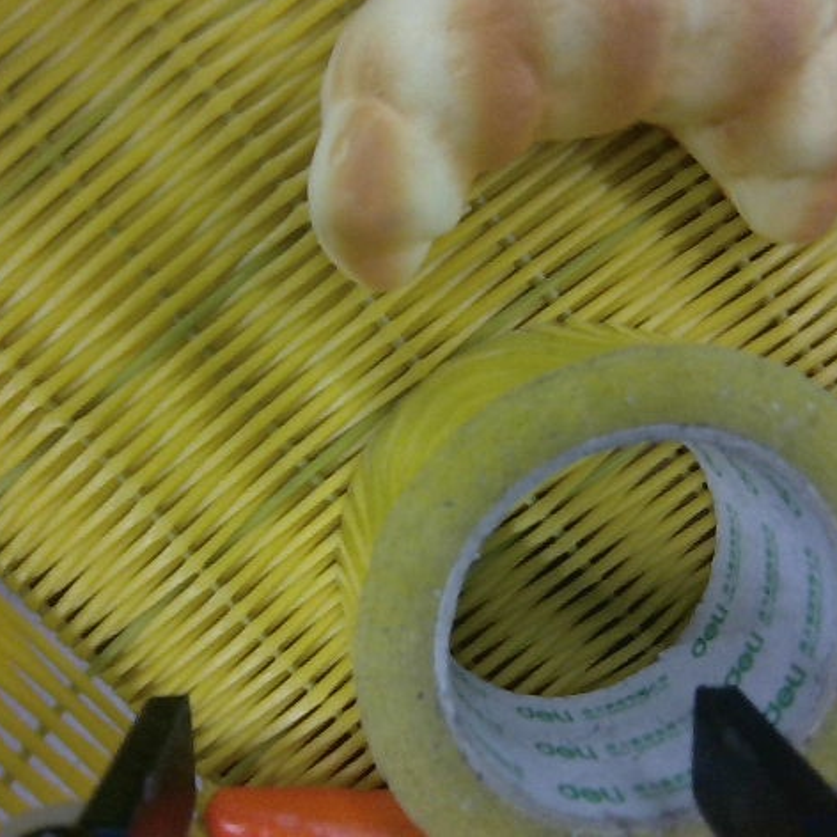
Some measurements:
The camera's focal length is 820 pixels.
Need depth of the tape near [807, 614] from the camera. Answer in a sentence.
From the viewpoint of this photo, the tape near [807, 614] is 16.8cm away.
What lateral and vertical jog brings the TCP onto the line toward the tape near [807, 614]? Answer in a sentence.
Pointing the fingers straight at the tape near [807, 614] calls for a shift of 7.6cm to the right and 1.6cm up.
